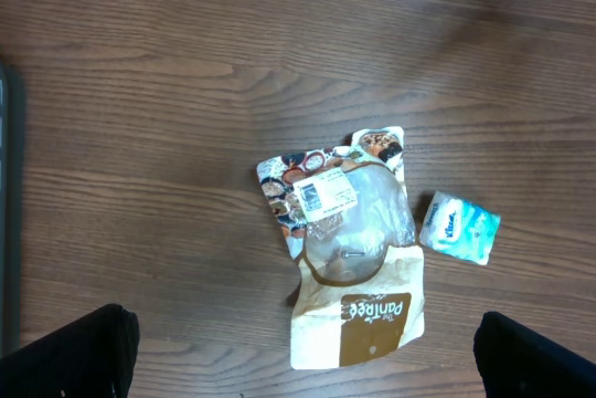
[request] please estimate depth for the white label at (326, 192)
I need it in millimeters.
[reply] 317
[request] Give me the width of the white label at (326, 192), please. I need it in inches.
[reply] 1.8
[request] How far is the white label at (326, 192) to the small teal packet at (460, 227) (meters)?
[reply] 0.132
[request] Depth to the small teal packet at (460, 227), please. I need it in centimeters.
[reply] 33.3
